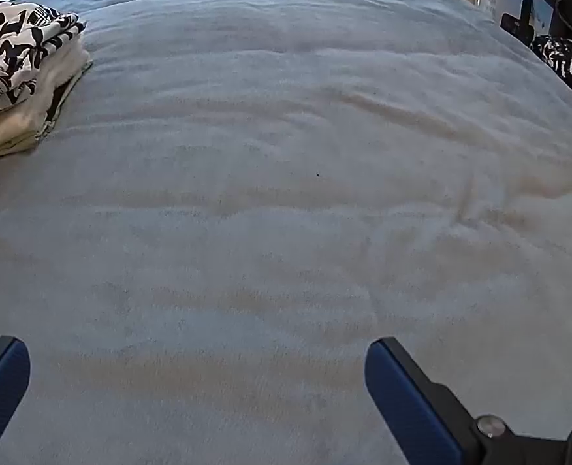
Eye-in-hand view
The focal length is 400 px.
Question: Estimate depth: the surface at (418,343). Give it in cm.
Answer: About 29.9 centimetres

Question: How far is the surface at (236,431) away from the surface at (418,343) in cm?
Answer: About 15.5 centimetres

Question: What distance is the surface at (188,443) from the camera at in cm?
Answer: About 24.3 centimetres

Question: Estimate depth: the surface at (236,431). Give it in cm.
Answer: About 25.3 centimetres

